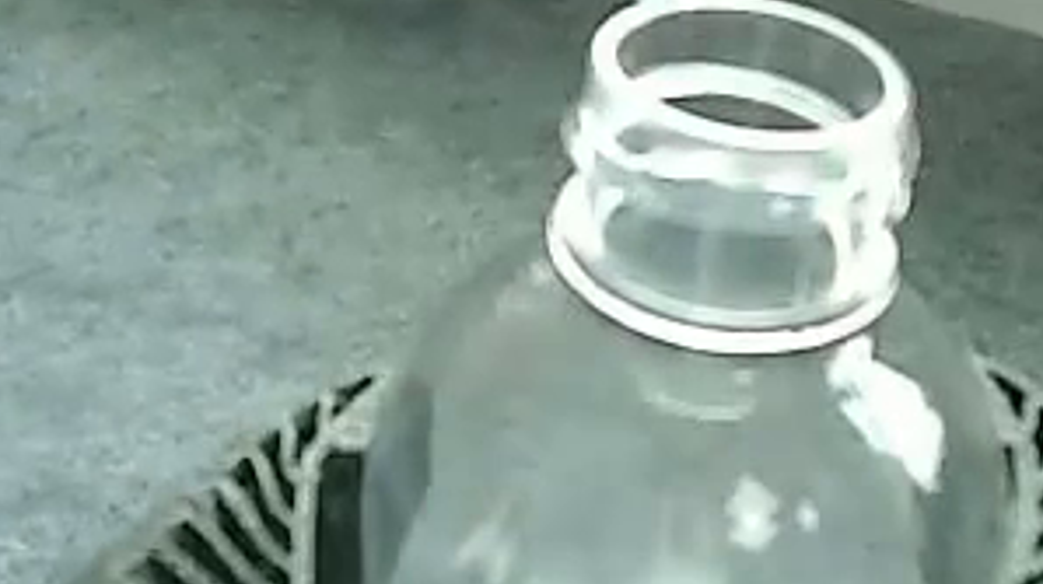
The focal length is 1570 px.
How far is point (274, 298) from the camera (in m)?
0.336
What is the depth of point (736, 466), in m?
0.096
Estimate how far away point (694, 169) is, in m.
0.088
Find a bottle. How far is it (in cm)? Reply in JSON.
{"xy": [684, 470], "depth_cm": 9.6}
